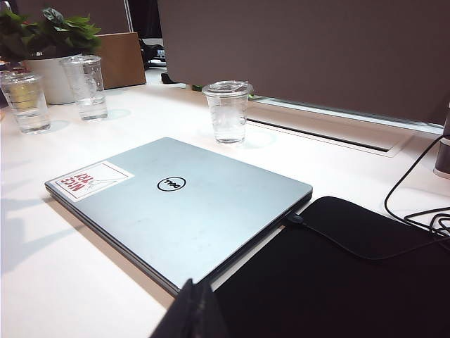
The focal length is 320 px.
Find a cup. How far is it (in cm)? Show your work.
Pixel: (226, 113)
Edge pixels: (227, 80), (227, 143)
Apparent size = 143 - 80 = 63 px
Physical size ≈ 11.8 cm
Depth = focal length · physical size / apparent size = 320 · 11.8 / 63 = 59.9 cm
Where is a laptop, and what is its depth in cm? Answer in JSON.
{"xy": [176, 204], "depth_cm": 40.6}
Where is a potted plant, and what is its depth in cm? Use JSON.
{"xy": [49, 41], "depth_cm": 91.5}
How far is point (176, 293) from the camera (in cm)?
28.8
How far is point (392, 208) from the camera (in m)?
0.411
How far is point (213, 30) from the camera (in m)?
0.851
